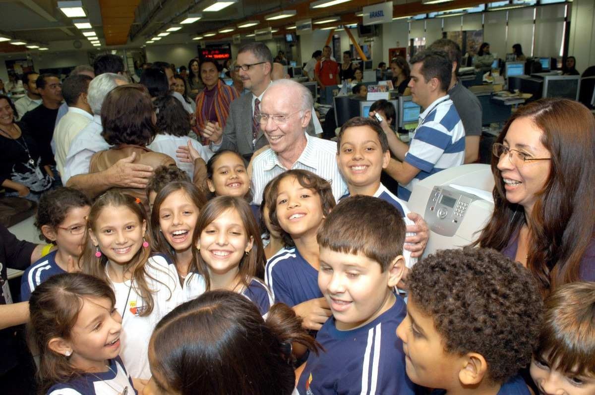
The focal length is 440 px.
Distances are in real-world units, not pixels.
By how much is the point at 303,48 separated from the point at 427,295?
20.5m

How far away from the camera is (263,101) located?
7.66 feet

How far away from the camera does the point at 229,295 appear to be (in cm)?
116

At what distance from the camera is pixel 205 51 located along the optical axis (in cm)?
1769

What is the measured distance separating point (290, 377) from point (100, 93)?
2189 mm

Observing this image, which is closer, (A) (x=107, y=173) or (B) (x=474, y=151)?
(A) (x=107, y=173)

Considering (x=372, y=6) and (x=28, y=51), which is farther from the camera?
(x=28, y=51)

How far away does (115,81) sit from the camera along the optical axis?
267 cm

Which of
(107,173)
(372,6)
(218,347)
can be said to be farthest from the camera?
(372,6)

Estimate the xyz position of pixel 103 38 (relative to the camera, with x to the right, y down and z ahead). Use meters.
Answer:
(-9.04, -7.41, 20.45)

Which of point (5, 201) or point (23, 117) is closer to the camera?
point (5, 201)

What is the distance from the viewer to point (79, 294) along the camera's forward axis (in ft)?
4.75

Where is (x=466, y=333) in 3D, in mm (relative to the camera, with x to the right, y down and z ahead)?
(387, 311, 1004)

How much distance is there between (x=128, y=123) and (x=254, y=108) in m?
1.17

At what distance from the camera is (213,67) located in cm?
453

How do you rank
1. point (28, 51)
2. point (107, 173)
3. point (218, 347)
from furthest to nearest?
point (28, 51)
point (107, 173)
point (218, 347)

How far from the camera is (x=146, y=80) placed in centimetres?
345

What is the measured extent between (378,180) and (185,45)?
23951 millimetres

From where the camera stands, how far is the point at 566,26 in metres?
13.0

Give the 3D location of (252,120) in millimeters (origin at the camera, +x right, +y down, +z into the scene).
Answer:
(-336, -569, 3240)

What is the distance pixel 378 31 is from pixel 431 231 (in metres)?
16.8

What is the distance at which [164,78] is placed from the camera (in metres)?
3.54

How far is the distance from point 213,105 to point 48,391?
11.2 feet
